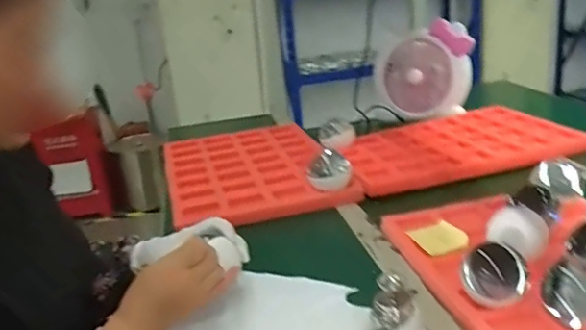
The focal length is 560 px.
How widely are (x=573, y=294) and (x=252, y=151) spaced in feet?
2.59

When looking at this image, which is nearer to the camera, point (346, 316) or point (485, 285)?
point (485, 285)

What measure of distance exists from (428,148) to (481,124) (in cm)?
23.5

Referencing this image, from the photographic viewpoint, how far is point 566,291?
0.58 metres

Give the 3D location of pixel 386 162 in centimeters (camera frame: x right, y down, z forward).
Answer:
(18.1, -0.5, 105.9)

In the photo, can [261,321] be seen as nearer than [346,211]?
Yes

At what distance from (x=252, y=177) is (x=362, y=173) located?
22.2 cm

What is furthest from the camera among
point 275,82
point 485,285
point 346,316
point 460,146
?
point 275,82

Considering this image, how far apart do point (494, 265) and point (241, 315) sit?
312 millimetres

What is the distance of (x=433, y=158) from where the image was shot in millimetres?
1069

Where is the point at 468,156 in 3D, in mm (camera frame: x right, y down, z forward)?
(349, -17, 1081)

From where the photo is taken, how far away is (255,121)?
1.55 metres

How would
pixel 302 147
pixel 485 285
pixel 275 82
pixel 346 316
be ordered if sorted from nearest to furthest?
pixel 485 285 < pixel 346 316 < pixel 302 147 < pixel 275 82

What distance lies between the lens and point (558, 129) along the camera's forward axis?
3.932 ft

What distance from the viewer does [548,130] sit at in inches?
47.14

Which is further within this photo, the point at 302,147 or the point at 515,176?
the point at 302,147

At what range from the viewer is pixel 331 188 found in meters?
0.98

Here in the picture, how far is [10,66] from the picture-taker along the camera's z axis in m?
0.59

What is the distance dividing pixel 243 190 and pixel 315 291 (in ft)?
1.24

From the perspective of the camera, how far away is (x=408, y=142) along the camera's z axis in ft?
3.82

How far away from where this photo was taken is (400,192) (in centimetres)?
99.8

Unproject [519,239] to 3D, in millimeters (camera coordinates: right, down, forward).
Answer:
(287, 94, 685)

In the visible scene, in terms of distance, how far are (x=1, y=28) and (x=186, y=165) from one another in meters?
0.70
